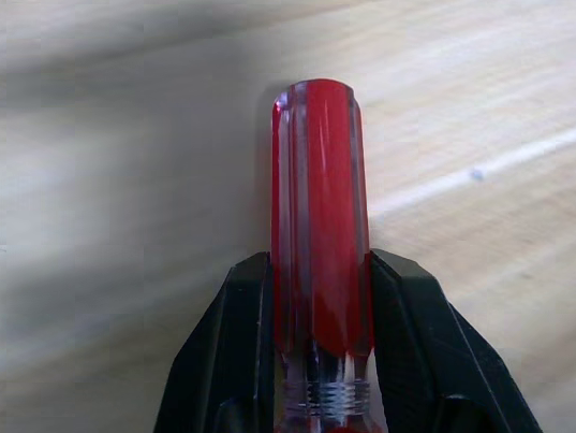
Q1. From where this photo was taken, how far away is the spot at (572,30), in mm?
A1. 160mm

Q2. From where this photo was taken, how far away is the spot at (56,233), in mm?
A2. 101mm

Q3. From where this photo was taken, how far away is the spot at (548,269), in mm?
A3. 120mm

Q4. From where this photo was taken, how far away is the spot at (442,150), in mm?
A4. 129mm

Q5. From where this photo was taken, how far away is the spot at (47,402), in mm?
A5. 89mm

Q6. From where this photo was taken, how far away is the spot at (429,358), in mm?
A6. 64mm

